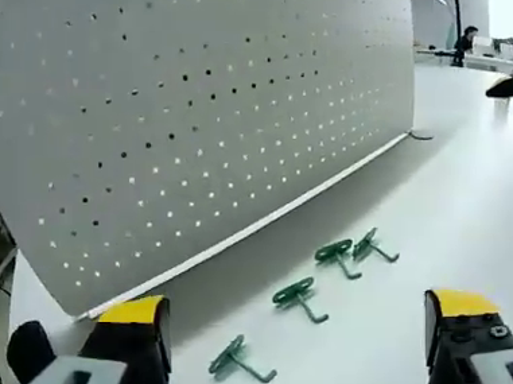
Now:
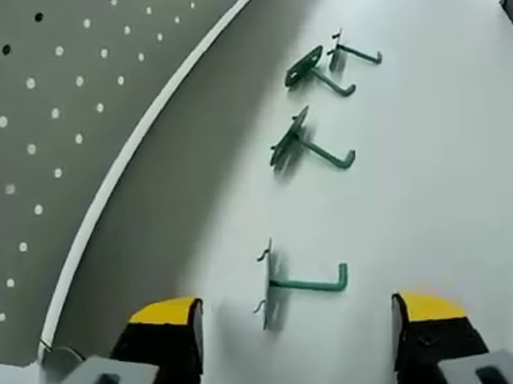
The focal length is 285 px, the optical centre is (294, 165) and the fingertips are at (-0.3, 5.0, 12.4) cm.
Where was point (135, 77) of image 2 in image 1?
[225, 216]
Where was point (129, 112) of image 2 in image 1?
[211, 236]
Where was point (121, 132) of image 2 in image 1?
[200, 246]
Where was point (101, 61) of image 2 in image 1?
[209, 198]
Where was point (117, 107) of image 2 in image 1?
[207, 228]
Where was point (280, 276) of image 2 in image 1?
[238, 356]
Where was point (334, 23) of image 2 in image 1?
[380, 221]
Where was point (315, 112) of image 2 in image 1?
[321, 283]
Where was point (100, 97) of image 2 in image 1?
[201, 217]
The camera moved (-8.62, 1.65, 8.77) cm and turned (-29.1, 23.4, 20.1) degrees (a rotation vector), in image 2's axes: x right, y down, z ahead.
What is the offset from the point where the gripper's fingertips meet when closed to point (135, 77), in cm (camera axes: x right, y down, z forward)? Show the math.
In image 1: (225, 216)
Lens distortion: too large to triangulate
Depth by eye ≈ 18.0 cm
Right of the camera ≈ -11.8 cm
Down from the camera ≈ -6.5 cm
Offset = (right, down, depth) - fingertips = (-11.8, -6.5, 18.0) - (-0.3, 5.0, 12.4) = (-11.5, -11.5, 5.6) cm
If I closed now, would that point be between the fingertips? no
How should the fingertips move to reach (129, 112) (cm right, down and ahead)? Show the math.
In image 1: (211, 236)
Lens distortion: too large to triangulate
Depth by eye ≈ 18.4 cm
Right of the camera ≈ -12.3 cm
Down from the camera ≈ -3.9 cm
Offset = (right, down, depth) - fingertips = (-12.3, -3.9, 18.4) - (-0.3, 5.0, 12.4) = (-12.0, -8.9, 6.0) cm
If I closed now, would that point be between the fingertips? no
